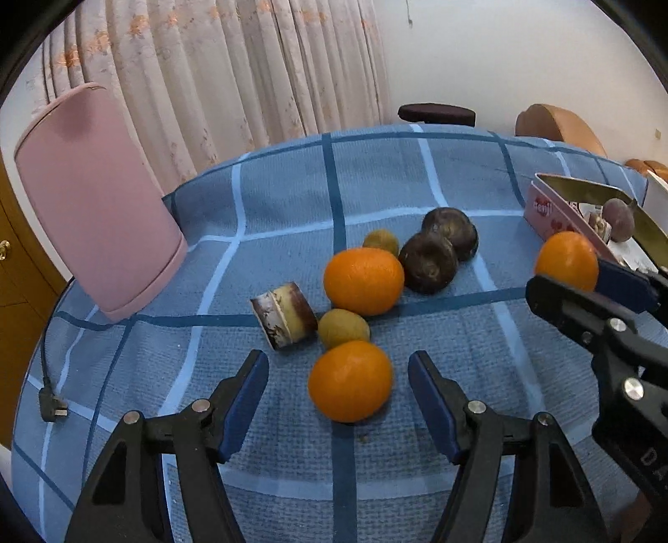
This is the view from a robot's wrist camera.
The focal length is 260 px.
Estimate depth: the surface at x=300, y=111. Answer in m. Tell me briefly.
Measured from the camera, the surface at x=300, y=111 is 1.134 m away.

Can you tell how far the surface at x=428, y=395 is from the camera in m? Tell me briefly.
From the lens, the surface at x=428, y=395 is about 0.088 m away.

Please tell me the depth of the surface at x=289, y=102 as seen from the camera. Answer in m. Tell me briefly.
The z-distance from the camera to the surface at x=289, y=102 is 0.989 m.

